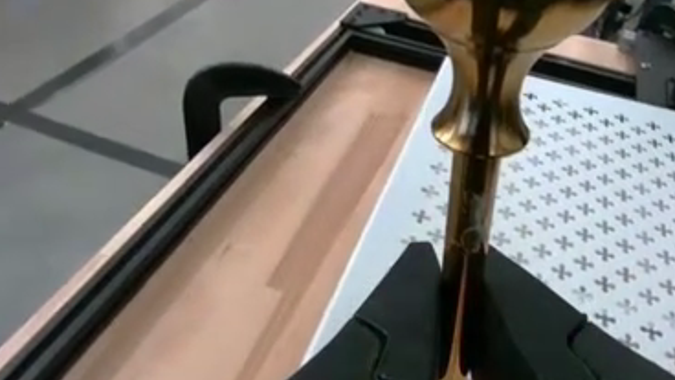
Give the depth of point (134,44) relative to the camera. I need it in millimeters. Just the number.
2272
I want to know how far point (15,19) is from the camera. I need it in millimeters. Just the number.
2362
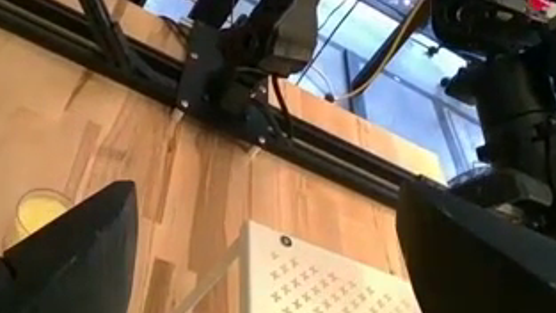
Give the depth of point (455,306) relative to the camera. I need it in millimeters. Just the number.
91
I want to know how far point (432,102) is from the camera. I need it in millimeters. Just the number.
3426
